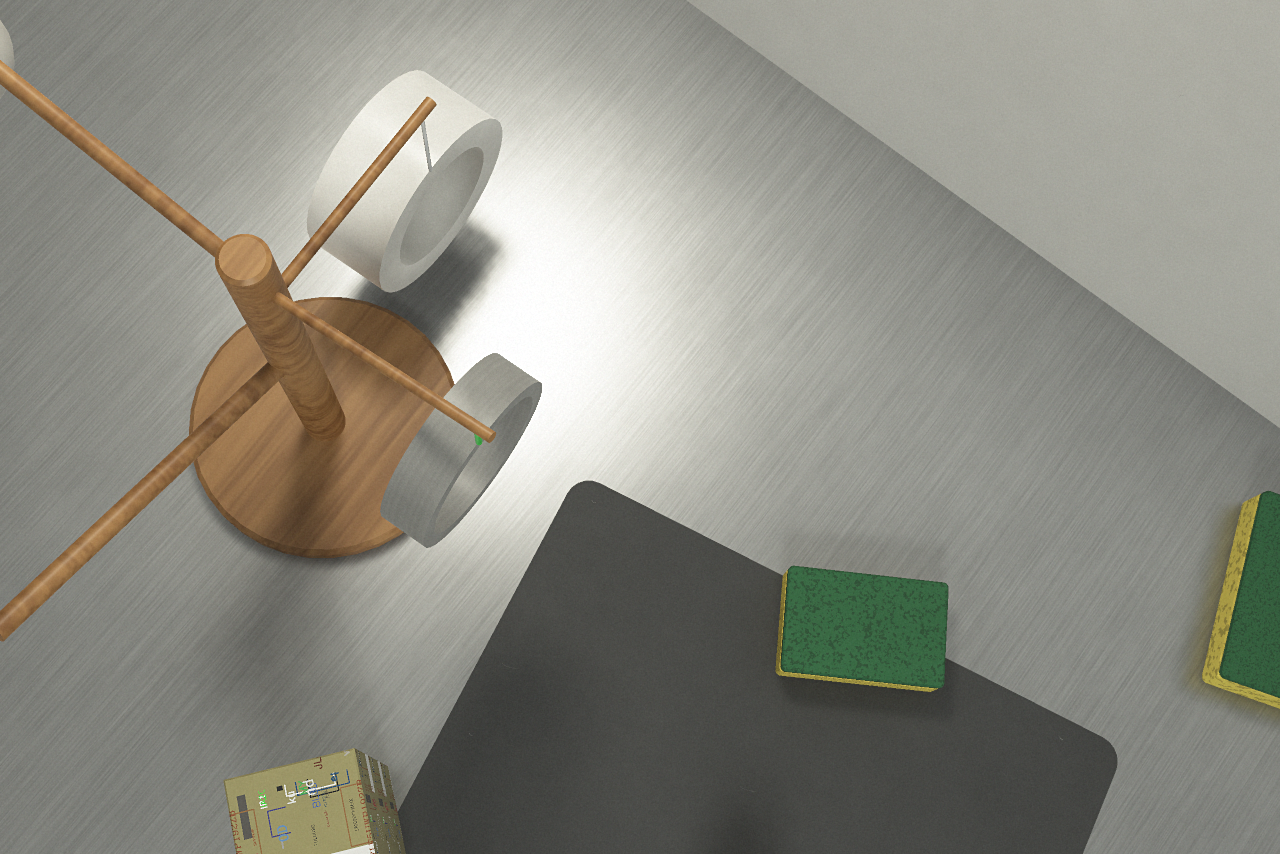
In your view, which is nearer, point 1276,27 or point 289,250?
point 1276,27

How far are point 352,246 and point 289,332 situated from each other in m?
0.109

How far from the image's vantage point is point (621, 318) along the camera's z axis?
92.8 centimetres

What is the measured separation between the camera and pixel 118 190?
930mm

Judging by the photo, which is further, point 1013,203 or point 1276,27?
point 1013,203

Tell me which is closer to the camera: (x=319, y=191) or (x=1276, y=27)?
(x=1276, y=27)

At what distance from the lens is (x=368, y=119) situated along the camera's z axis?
785mm

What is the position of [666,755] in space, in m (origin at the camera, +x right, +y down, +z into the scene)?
(0.015, 0.185, 0.860)

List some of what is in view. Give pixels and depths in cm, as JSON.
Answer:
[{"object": "sponge", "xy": [862, 629], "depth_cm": 86.1}]

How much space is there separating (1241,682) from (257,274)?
0.584 meters

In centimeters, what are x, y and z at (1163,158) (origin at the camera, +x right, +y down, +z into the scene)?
(27.3, -14.0, 79.9)

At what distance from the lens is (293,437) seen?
88.2 cm

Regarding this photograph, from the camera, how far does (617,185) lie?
951 millimetres

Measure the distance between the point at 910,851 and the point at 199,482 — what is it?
1.494ft

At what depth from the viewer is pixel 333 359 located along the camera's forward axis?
89.6 cm

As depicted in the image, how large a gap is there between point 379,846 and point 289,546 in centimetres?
21.6

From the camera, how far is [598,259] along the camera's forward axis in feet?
3.076

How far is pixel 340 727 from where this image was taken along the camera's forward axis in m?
0.854
